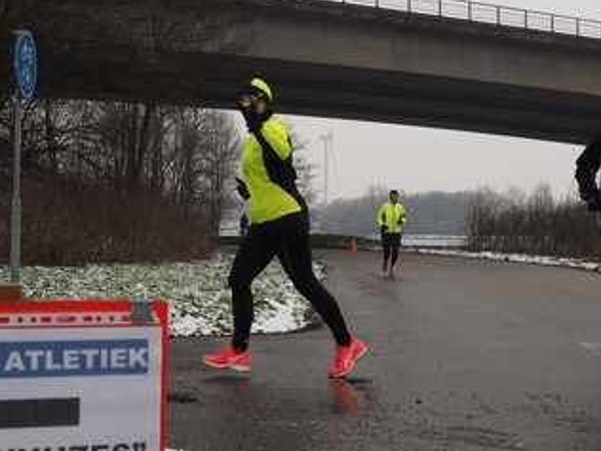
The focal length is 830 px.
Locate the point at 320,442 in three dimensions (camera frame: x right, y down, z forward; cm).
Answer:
(11, 116, 439)

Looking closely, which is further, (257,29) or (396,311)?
(257,29)

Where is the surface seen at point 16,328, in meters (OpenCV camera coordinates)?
(-0.59, 0.22, 1.74)

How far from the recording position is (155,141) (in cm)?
2990

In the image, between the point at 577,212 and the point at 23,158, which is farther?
the point at 577,212

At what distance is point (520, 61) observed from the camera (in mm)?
34977

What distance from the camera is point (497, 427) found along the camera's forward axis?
15.5 feet

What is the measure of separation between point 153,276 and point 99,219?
5185mm

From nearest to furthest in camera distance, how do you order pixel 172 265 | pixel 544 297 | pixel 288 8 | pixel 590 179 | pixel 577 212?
1. pixel 590 179
2. pixel 544 297
3. pixel 172 265
4. pixel 288 8
5. pixel 577 212

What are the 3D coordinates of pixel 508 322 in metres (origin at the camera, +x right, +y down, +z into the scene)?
(2.51, 1.17, 9.85)

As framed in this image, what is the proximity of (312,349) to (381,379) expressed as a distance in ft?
5.19

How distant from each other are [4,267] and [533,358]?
36.4ft

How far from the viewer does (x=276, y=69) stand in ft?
110

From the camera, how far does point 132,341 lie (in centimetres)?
182

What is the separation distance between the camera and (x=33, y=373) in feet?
5.75

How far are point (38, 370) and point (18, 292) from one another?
0.65 ft

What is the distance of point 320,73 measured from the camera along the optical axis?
1327 inches

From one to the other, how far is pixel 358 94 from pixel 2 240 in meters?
25.4

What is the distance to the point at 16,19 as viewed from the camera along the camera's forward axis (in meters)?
19.1

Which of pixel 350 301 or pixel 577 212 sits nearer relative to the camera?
pixel 350 301

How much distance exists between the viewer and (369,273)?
20.6 metres

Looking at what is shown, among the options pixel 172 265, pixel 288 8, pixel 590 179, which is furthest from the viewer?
pixel 288 8

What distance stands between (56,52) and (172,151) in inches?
1325
